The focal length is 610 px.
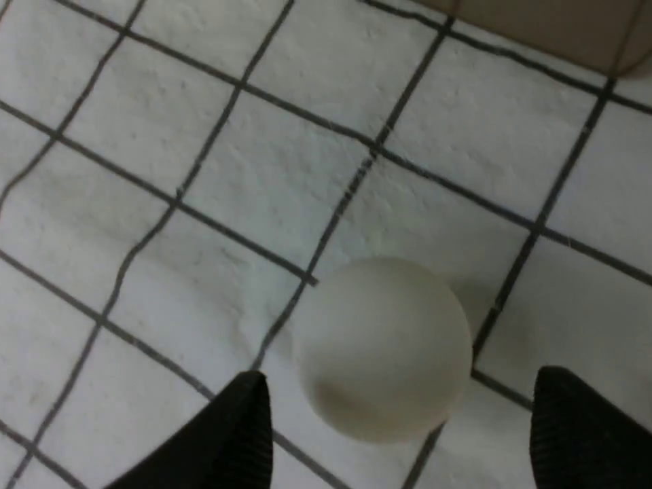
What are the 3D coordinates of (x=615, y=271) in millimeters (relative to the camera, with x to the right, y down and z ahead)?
(71, 7, 145)

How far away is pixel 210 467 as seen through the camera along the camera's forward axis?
8.3 centimetres

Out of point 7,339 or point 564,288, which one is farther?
point 7,339

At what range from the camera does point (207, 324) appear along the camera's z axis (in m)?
0.171

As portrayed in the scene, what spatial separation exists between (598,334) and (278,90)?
0.111 meters

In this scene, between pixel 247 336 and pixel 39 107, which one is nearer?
pixel 247 336

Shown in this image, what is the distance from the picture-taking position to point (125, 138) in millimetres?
194

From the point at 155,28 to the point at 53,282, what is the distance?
8.5 cm

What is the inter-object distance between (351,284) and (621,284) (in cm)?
6.7

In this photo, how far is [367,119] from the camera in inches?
6.83

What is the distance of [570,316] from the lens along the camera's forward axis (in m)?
0.145

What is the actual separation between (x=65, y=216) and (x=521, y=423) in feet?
0.468

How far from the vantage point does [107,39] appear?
20.6cm

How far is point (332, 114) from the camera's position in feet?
0.580

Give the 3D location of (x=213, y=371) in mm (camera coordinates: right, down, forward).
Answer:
(-30, 34, 167)

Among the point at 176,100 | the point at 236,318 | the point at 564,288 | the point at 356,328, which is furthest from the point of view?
the point at 176,100

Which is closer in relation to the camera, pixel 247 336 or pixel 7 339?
pixel 247 336

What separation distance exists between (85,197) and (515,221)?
12.6 cm

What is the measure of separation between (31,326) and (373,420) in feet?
0.372

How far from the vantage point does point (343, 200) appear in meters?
0.169

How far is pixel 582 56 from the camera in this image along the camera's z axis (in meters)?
0.153

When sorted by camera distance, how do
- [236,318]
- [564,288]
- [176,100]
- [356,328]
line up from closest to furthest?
[356,328]
[564,288]
[236,318]
[176,100]

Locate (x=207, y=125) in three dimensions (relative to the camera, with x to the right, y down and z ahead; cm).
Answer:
(-3.5, -3.5, 18.7)
